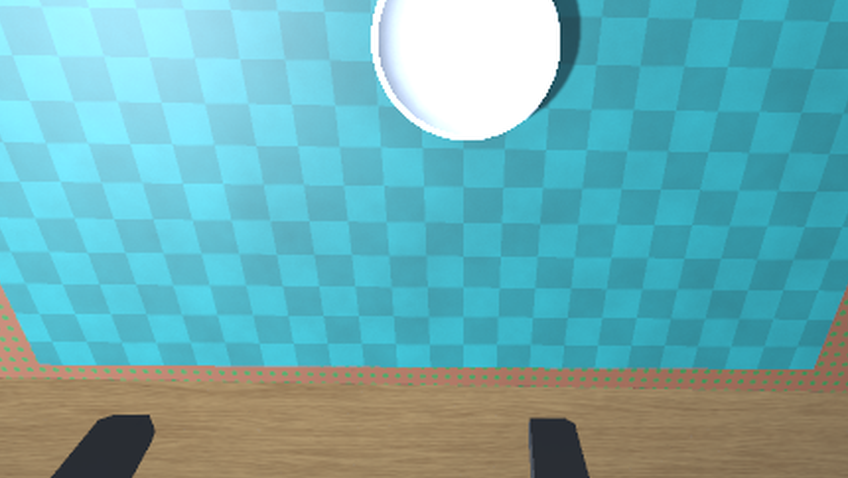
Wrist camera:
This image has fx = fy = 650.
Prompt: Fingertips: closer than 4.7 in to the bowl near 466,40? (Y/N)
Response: N

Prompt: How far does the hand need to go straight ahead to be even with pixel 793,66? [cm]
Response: 28.6 cm

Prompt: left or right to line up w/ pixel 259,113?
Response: Left

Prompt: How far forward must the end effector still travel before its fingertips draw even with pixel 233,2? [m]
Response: 0.282 m

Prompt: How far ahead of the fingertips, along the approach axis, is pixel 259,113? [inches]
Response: 11.1 in

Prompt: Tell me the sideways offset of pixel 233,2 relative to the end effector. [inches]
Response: Left by 4.0 in

